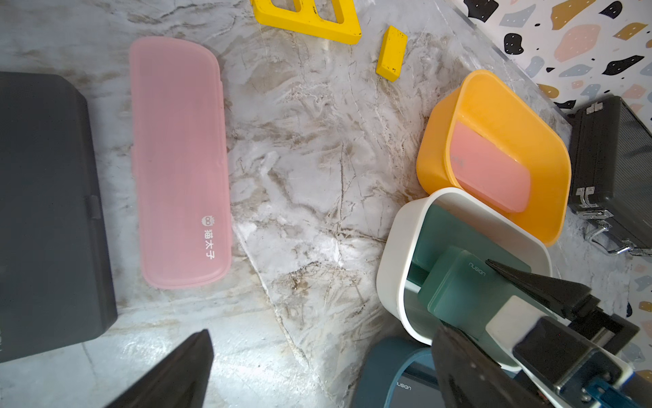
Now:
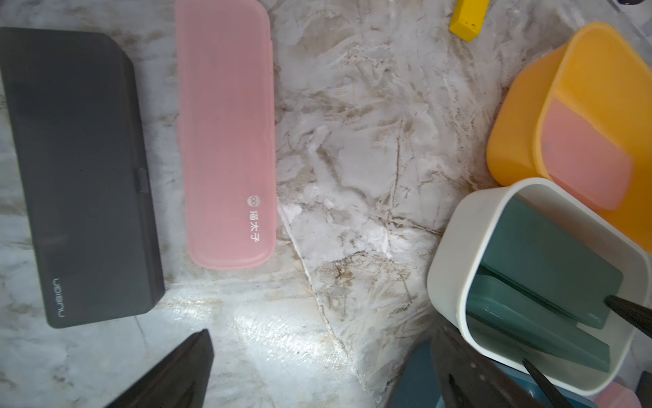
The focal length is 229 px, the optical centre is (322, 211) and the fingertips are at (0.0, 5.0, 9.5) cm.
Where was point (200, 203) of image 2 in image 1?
[155, 226]
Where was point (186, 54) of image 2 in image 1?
[140, 92]
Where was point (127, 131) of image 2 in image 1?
[79, 162]
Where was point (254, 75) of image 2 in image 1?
[206, 109]
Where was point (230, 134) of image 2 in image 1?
[183, 161]
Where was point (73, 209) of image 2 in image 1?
[18, 239]
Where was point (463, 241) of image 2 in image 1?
[398, 245]
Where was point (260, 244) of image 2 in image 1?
[216, 260]
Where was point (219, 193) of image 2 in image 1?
[174, 216]
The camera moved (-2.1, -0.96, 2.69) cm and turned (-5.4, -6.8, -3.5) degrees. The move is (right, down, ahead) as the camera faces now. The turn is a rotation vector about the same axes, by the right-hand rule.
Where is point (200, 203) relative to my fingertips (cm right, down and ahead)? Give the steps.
Match in image 1: (155, 226)
Lens distortion: small
Without the rotation = (155, 226) rotated by (5.4, 6.8, 3.5) degrees = (194, 195)
Disparity in y = 195 - 203 = -8 px, too small to triangulate
Depth ≈ 19.0 cm
Right of the camera = (x - centre x) * depth / focal length = (200 - 322) * 19.0 / 229 = -10.1 cm
Down from the camera = (y - centre y) * depth / focal length = (203 - 211) * 19.0 / 229 = -0.7 cm
Offset = (right, down, depth) - fingertips = (-10.1, -0.7, 19.0) - (0.0, 5.0, 9.5) = (-10.1, -5.7, 9.5) cm
If I closed now, would that point be between the fingertips? no
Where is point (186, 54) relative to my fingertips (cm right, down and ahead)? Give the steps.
Match in image 1: (140, 92)
Lens distortion: small, but non-square pixels can throw off triangulation
Depth ≈ 18.3 cm
Right of the camera ≈ -10.9 cm
Down from the camera ≈ -11.7 cm
Offset = (right, down, depth) - fingertips = (-10.9, -11.7, 18.3) - (0.0, 5.0, 9.5) = (-10.9, -16.7, 8.8) cm
If I closed now, would that point be between the fingertips? no
